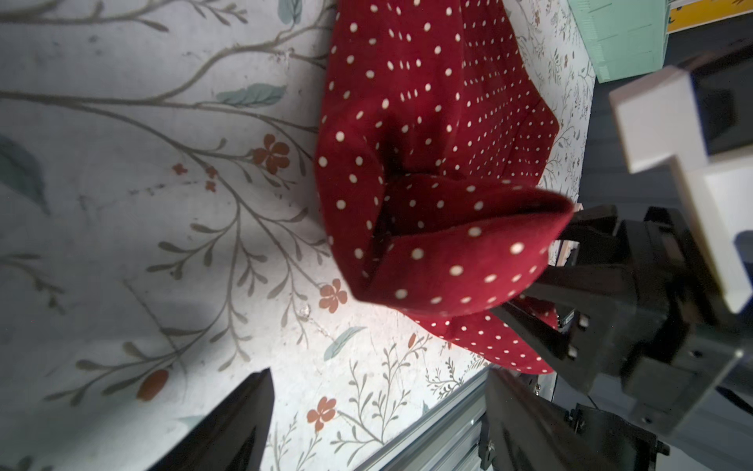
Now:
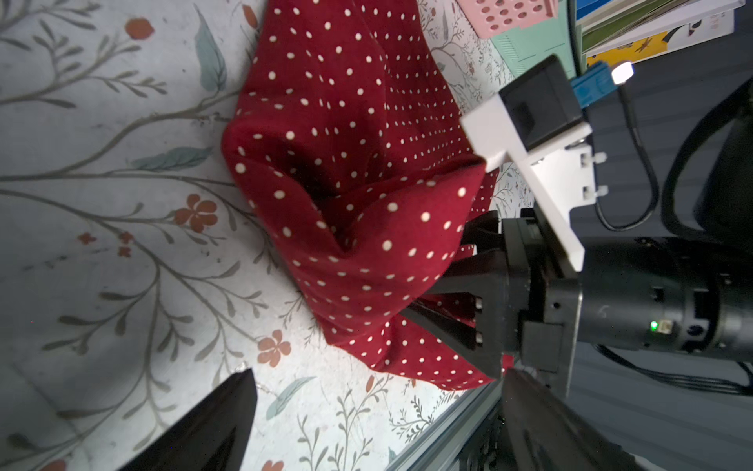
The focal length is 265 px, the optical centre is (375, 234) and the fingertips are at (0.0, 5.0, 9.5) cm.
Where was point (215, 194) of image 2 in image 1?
[288, 136]
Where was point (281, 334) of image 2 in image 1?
[339, 283]
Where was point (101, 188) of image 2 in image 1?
[191, 120]
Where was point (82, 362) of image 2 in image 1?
[177, 286]
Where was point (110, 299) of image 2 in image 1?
[199, 231]
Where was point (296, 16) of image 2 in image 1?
out of view
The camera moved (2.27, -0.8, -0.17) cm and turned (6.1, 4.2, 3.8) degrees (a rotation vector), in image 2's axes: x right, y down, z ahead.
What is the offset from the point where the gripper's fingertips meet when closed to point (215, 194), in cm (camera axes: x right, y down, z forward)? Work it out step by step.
Same point in image 1: (288, 136)
Lens distortion: small
With the camera's turn undone = (288, 136) rotated by (-6.1, -4.2, -3.8) degrees = (264, 171)
Disparity in x = 264 − 215 = 49 px
Pixels from centre = 264 − 375 = -111 px
Depth = (focal length × move right − pixels from centre × move ahead) ÷ disparity = (265 × 2.27 − (-111) × (-0.17)) ÷ 49 = (601.55 − 18.87) ÷ 49 = 582.68 ÷ 49 = 11.9 cm
Right of the camera = (x − centre x) × depth ÷ focal length = (215 − 375) × 11.9 ÷ 265 = -7.2 cm
Down from the camera = (y − centre y) × depth ÷ focal length = (194 − 234) × 11.9 ÷ 265 = -1.8 cm
From the fingertips = (right, down, depth) − fingertips = (-7.2, -1.8, 11.9) − (0.0, 5.0, 9.5) = (-7.2, -6.8, 2.4) cm
Between the fingers? no
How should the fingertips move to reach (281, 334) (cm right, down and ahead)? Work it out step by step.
Same point in image 1: (339, 283)
Lens distortion: small
With the camera's turn undone = (339, 283) rotated by (-6.1, -4.2, -3.8) degrees = (322, 317)
Disparity in x = 322 − 281 = 41 px
Pixels from centre = 322 − 375 = -53 px
Depth = (focal length × move right − pixels from centre × move ahead) ÷ disparity = (265 × 2.27 − (-53) × (-0.17)) ÷ 41 = (601.55 − 9.01) ÷ 41 = 592.54 ÷ 41 = 14.5 cm
Right of the camera ≈ -5.2 cm
Down from the camera ≈ 5.1 cm
From the fingertips = (right, down, depth) − fingertips = (-5.2, 5.1, 14.5) − (0.0, 5.0, 9.5) = (-5.2, 0.1, 5.0) cm
Between the fingers? no
